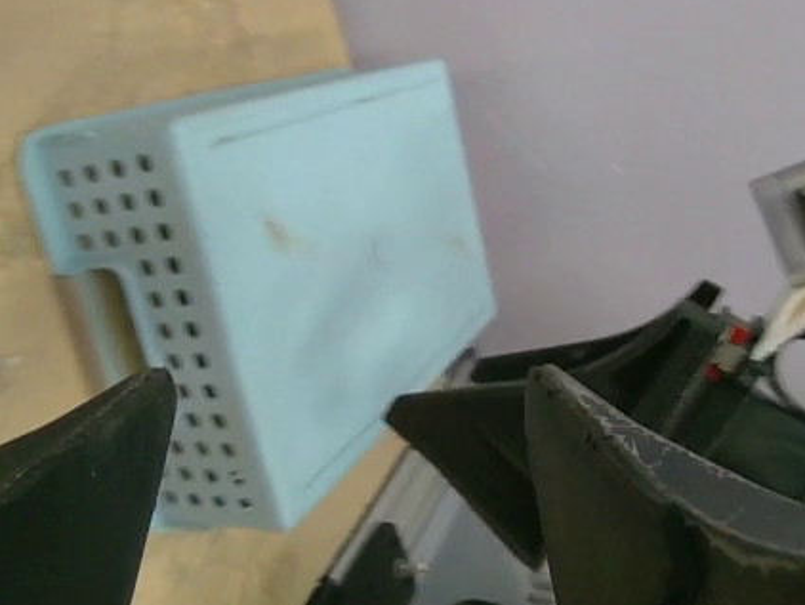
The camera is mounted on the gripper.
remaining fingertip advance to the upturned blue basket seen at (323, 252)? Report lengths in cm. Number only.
16.9
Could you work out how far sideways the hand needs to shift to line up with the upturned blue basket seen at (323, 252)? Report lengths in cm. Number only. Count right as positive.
-2.3
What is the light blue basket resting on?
The light blue basket is resting on a tan surface.
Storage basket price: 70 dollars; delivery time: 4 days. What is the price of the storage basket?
The storage basket costs 70 dollars.
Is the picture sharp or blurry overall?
Fairly blurry
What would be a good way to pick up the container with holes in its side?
Grip it by its rim
